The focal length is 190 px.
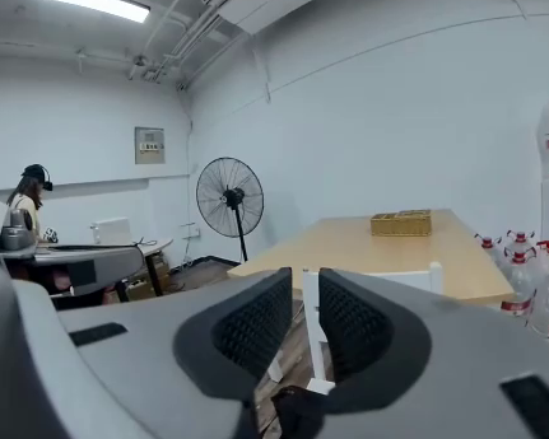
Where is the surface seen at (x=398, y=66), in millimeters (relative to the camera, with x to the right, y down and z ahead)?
(1011, -1242, 1069)

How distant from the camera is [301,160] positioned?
6.306ft

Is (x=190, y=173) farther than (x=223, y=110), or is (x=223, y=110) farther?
(x=190, y=173)

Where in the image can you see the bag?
(291, 412)

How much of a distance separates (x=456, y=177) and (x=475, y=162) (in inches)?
7.60

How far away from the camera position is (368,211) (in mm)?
1595

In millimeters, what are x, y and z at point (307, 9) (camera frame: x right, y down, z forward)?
(290, -2359, 1368)

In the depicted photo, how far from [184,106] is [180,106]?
0.254 ft

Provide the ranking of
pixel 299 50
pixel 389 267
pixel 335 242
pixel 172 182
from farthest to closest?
pixel 172 182 → pixel 299 50 → pixel 335 242 → pixel 389 267

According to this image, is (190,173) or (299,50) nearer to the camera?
(299,50)

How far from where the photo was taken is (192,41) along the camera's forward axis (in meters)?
1.903

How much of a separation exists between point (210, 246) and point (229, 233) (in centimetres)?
150.4

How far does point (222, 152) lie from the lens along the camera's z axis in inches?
107.79

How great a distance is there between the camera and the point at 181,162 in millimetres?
3246

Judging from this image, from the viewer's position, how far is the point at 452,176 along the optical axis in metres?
1.071

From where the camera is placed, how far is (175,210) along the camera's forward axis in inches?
128.81

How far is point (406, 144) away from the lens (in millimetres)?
1236

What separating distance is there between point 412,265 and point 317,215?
53.73 inches
